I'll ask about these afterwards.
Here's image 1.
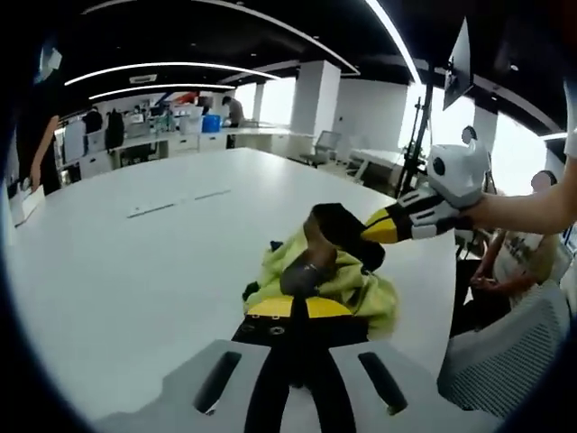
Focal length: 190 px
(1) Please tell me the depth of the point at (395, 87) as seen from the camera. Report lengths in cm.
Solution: The camera sees the point at (395, 87) at a depth of 352.7 centimeters.
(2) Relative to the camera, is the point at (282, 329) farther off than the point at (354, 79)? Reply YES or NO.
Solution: NO.
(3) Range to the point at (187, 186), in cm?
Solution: The estimated depth of the point at (187, 186) from the camera is 48.7 centimeters.
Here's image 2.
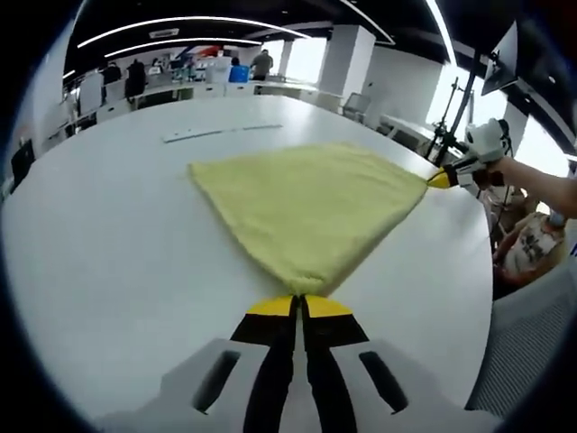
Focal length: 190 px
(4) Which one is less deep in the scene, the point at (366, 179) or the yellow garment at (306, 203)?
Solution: Weighing the point at (366, 179) against the yellow garment at (306, 203) for camera distance, the nearer is the yellow garment at (306, 203).
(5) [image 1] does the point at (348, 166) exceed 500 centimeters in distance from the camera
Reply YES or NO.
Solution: NO.
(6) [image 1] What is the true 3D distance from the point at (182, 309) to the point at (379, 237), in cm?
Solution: The distance from the point at (182, 309) to the point at (379, 237) is 25.2 centimeters.
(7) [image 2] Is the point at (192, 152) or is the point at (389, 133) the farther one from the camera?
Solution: Of the point at (192, 152) and the point at (389, 133), the one sitting further away is the point at (389, 133).
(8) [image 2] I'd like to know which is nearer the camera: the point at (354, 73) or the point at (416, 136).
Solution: In the depth comparison of the point at (354, 73) and the point at (416, 136), the closer one is the point at (416, 136).
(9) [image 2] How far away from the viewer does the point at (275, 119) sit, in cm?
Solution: The point at (275, 119) is at a depth of 49.6 centimeters.
